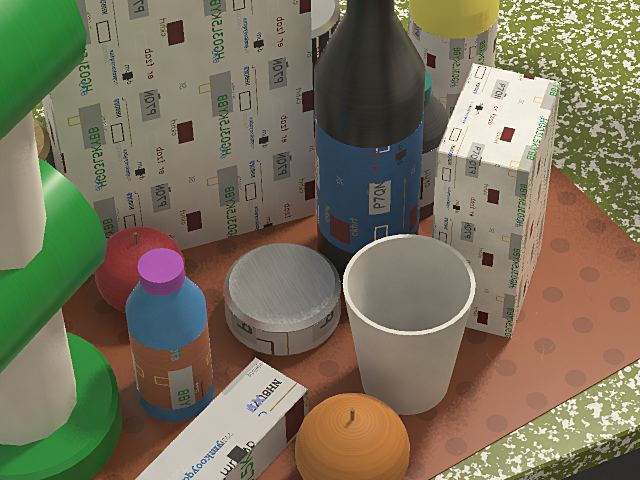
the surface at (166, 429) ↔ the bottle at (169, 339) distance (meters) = 0.09
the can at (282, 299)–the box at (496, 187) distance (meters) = 0.19
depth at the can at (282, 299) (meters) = 1.25
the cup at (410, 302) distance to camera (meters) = 1.23
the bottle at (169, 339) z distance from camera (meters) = 1.15
